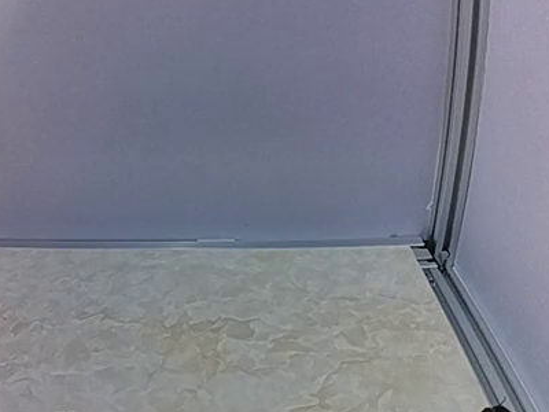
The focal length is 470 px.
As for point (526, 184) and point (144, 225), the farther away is point (144, 225).
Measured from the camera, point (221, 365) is 34.1 centimeters away.
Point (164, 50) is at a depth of 45.1 centimeters.
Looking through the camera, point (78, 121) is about 47.8 centimeters away.
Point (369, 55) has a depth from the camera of 46.1 centimeters.
